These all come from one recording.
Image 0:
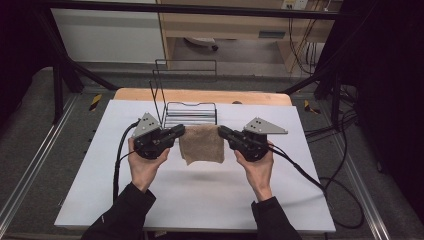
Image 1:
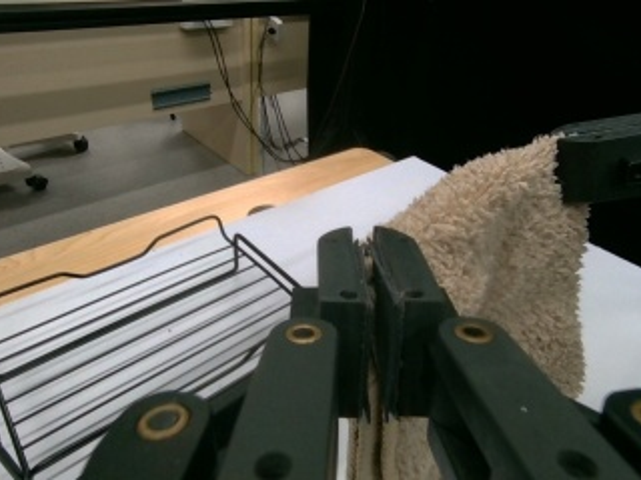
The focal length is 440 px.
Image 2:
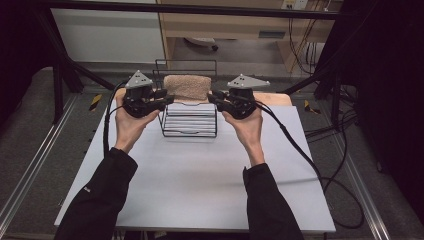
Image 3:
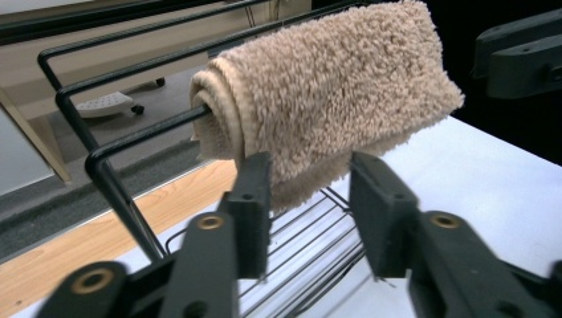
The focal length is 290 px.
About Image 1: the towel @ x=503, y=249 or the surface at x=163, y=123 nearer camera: the towel @ x=503, y=249
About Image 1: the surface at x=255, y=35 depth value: 4.9 ft
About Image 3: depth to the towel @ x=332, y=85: 0.4 ft
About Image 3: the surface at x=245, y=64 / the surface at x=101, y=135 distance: 5.6 ft
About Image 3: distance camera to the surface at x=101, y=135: 5.0 ft
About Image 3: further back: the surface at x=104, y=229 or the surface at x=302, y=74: the surface at x=104, y=229
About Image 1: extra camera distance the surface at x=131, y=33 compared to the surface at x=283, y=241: 2.6 ft
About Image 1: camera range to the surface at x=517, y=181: 0.5 ft
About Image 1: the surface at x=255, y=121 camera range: 5.6 ft
